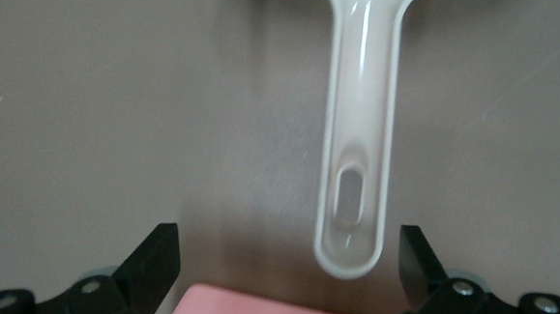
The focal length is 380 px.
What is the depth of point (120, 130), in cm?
25.9
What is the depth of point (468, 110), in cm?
24.1
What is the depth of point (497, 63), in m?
0.231
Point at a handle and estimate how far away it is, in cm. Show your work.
Pixel: (368, 14)
Opposite edges: (325, 129), (390, 133)
Apparent size = √((390 - 325)² + (133 - 129)²) = 65 px
Physical size ≈ 3.0 cm
Distance = focal length · physical size / apparent size = 380 · 3.0 / 65 = 17.5 cm
